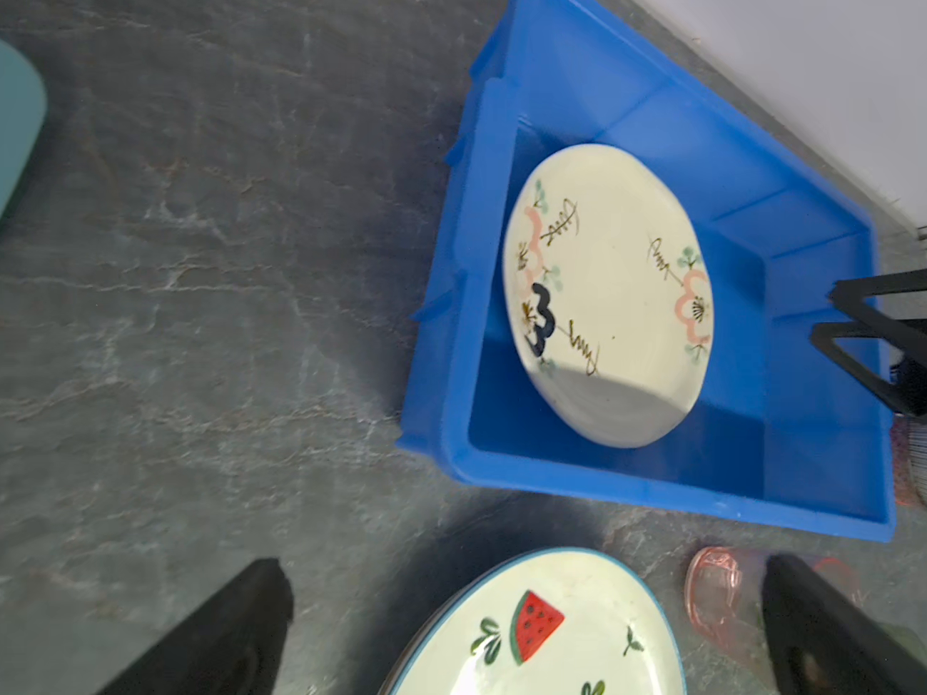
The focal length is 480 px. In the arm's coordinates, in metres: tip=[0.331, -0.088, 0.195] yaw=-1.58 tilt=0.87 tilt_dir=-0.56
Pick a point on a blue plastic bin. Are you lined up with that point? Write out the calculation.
Blue plastic bin: pixel (780, 450)
Spot straight below the gripper: (318, 500)
Gap right in the image ≈ 0.373 m
Gap up in the image ≈ 0.020 m
Image right, in the arm's axes = (cos(yaw), sin(yaw)) = (cos(-1.58), sin(-1.58)) = (-0.009, -1.000)
Image up, in the arm's axes = (-sin(yaw), cos(yaw)) = (1.000, -0.009)
Move = gap right × image right + gap up × image up = 0.373 × (-0.009, -1.000) + 0.020 × (1.000, -0.009) = (0.017, -0.373) m
Goal = tip + move = (0.331, -0.088) + (0.017, -0.373) = (0.348, -0.461) m
Length of the move = √(0.017² + (-0.373)²) = 0.373 m
Lined up (within 0.02 m)? 0.373 ≥ 0.02, so no
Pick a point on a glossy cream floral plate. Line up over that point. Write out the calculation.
Glossy cream floral plate: pixel (541, 664)
Spot straight below the gripper: (318, 500)
Gap right in the image ≈ 0.122 m
Gap up in the image ≈ -0.086 m
Image right, in the arm's axes = (cos(yaw), sin(yaw)) = (cos(-1.58), sin(-1.58)) = (-0.009, -1.000)
Image up, in the arm's axes = (-sin(yaw), cos(yaw)) = (1.000, -0.009)
Move = gap right × image right + gap up × image up = 0.122 × (-0.009, -1.000) + (-0.086) × (1.000, -0.009) = (-0.087, -0.121) m
Goal = tip + move = (0.331, -0.088) + (-0.087, -0.121) = (0.244, -0.209) m
Length of the move = √((-0.087)² + (-0.121)²) = 0.149 m
Lined up before moving (within 0.02 m)? 0.149 ≥ 0.02, so no
